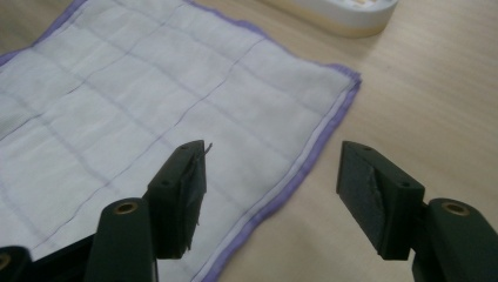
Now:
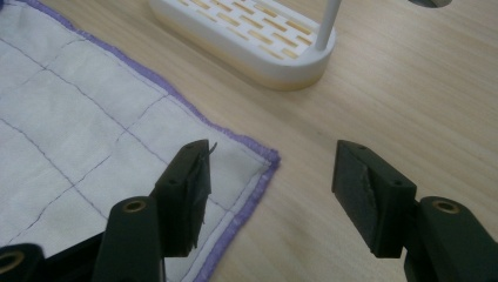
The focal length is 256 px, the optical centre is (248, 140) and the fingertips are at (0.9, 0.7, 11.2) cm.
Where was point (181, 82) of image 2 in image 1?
[271, 33]
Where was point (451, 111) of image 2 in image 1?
out of view
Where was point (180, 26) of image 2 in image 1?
out of view
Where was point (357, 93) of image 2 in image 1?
[418, 39]
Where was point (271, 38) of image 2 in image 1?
out of view
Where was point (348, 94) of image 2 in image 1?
[410, 40]
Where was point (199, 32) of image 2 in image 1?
out of view
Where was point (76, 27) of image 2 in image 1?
out of view
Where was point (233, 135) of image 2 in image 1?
[321, 65]
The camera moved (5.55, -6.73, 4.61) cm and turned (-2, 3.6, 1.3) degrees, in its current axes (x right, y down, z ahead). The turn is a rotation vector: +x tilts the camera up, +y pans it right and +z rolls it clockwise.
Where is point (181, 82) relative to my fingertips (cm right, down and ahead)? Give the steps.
Same point in image 1: (271, 33)
Lens distortion: small
Without the rotation = (271, 33) rotated by (2, -3.6, -1.3) degrees = (253, 22)
Shift in x = 253 - 181 = 72 px
Pixels from centre = 253 - 248 = 5 px
Depth = (focal length · move right - pixels from centre · move ahead) / shift = (256 · 5.55 - 5 · 4.61) / 72 = (1420.8 - 23.05) / 72 = 1397.75 / 72 = 19.4 cm
Right of the camera = (x - centre x) · depth / focal length = (181 - 248) · 19.4 / 256 = -5.1 cm
Down from the camera = (y - centre y) · depth / focal length = (82 - 140) · 19.4 / 256 = -4.4 cm
Offset = (right, down, depth) - fingertips = (-5.1, -4.4, 19.4) - (0.9, 0.7, 11.2) = (-6.0, -5.1, 8.2) cm
Is that point where the fingertips would close? no
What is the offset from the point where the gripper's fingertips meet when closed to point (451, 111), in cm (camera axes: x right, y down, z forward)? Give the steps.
Same point in image 1: out of view, so can't triangulate
Depth by eye ≈ 17.6 cm
Right of the camera ≈ 14.1 cm
Down from the camera ≈ -2.1 cm
Offset = (right, down, depth) - fingertips = (14.1, -2.1, 17.6) - (0.9, 0.7, 11.2) = (13.2, -2.8, 6.4) cm
Is that point where the fingertips would close? no
